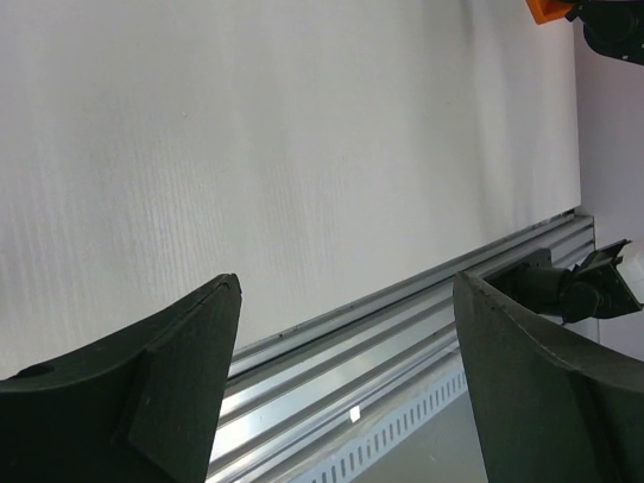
Seen from the camera, point <131, 227> lies at a depth of 28.3 centimetres.
Seen from the camera, point <544, 187> lies at a depth of 67.8 centimetres.
Seen from the camera, point <430, 102> lies at a depth of 47.6 centimetres.
Seen from the camera, point <260, 151> lies at a depth of 34.2 centimetres.
Seen from the camera, point <606, 188> lies at a depth of 78.2 centimetres.
